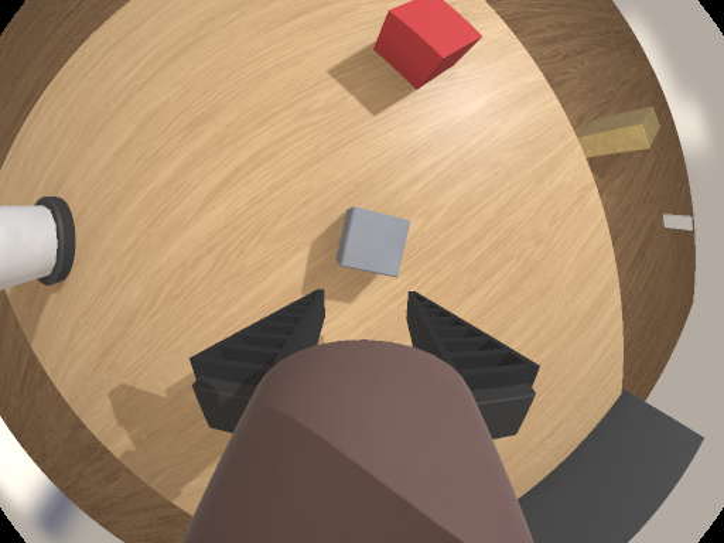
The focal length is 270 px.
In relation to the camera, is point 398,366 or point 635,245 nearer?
point 398,366

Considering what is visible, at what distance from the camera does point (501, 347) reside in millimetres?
77

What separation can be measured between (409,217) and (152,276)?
217mm

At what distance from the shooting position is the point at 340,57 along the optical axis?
17.1 cm

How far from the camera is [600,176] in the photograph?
44.83 inches

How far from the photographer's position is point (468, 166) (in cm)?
20.4

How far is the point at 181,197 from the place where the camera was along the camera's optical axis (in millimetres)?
170

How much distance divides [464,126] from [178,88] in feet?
0.817

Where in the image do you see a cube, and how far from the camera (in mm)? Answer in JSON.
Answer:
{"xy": [424, 40], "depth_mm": 130}

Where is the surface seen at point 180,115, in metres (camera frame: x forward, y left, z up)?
(0.157, 0.148, 0.127)

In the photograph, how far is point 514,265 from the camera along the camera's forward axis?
0.228m

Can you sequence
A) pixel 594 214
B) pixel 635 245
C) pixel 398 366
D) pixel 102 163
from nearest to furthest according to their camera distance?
pixel 398 366 → pixel 102 163 → pixel 594 214 → pixel 635 245

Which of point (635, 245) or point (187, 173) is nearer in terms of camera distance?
point (187, 173)

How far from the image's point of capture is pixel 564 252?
0.784 ft

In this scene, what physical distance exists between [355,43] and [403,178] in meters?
0.131

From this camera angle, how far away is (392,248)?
0.166 meters

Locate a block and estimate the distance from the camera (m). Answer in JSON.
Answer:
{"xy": [372, 242], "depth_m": 0.164}

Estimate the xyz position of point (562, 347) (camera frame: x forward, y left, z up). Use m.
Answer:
(0.263, -0.251, -0.095)

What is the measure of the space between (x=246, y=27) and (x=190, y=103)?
0.087 meters
